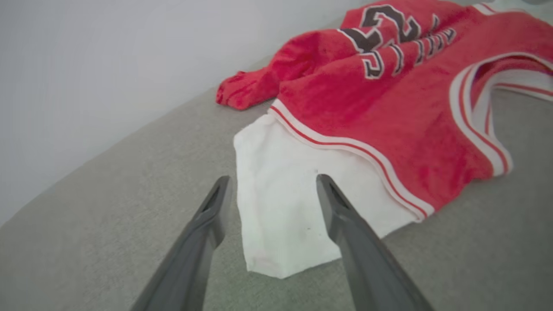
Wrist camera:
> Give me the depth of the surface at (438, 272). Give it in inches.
5.1 in
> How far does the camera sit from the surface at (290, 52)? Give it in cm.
25.0 cm
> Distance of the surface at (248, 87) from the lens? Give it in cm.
27.6 cm
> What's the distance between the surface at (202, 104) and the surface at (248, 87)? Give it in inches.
3.7 in
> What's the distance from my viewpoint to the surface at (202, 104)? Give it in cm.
32.8 cm
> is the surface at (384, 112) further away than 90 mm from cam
Yes
